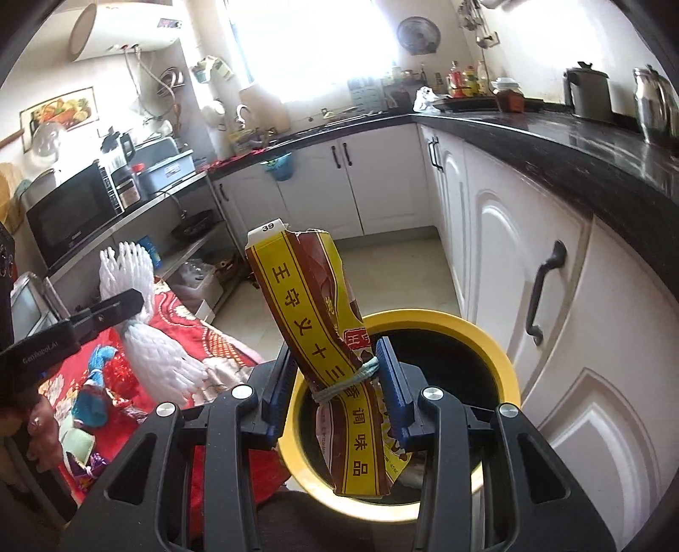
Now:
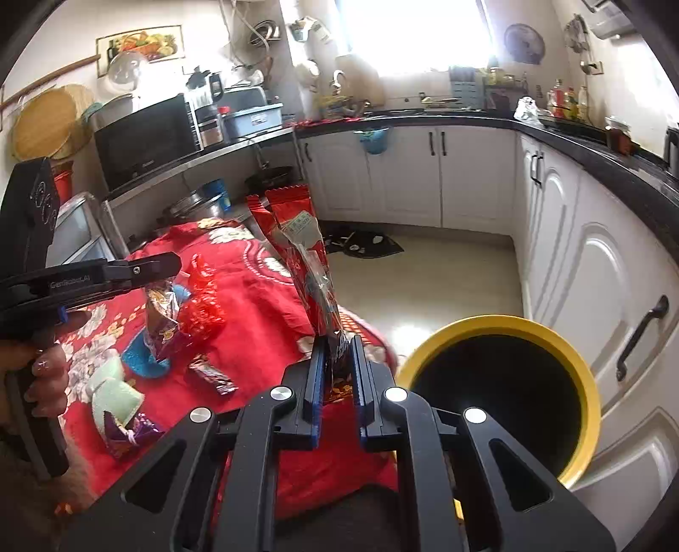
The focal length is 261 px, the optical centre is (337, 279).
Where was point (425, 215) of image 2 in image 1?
[346, 227]
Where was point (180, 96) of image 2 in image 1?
[96, 163]
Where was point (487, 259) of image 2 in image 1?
[415, 254]
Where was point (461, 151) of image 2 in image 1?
[365, 157]
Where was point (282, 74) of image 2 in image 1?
[191, 119]
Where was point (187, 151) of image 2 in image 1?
[110, 216]
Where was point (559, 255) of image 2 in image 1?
[467, 233]
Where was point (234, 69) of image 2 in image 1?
[145, 123]
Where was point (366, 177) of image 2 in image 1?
[282, 204]
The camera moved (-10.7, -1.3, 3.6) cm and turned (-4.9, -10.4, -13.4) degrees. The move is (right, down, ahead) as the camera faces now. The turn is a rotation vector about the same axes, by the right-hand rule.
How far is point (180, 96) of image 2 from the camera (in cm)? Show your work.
In image 1: (96, 163)
Lens distortion: too large to triangulate
Depth ≈ 66.4 cm
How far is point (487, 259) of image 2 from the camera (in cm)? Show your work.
In image 1: (415, 254)
Lens distortion: too large to triangulate
Depth ≈ 122.2 cm
